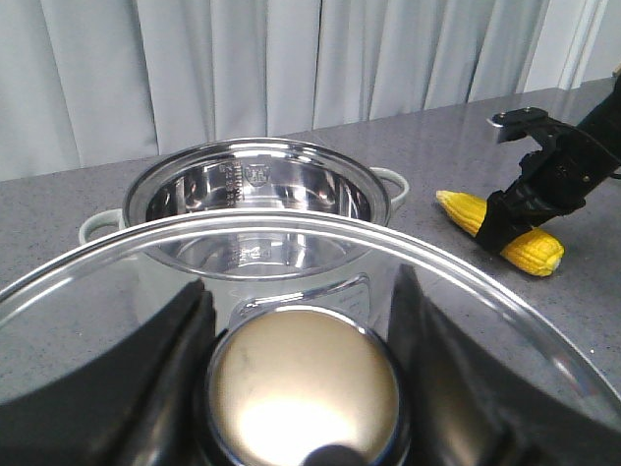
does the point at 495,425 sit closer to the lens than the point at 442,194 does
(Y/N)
Y
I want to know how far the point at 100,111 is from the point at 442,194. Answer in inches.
Just about 19.7 inches.
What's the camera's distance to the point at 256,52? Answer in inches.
It's 30.2 inches away.
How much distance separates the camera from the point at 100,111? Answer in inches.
That's 27.4 inches.
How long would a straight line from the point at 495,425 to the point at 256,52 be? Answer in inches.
It comes to 30.3 inches.
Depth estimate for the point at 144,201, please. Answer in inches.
Estimated at 16.7 inches.
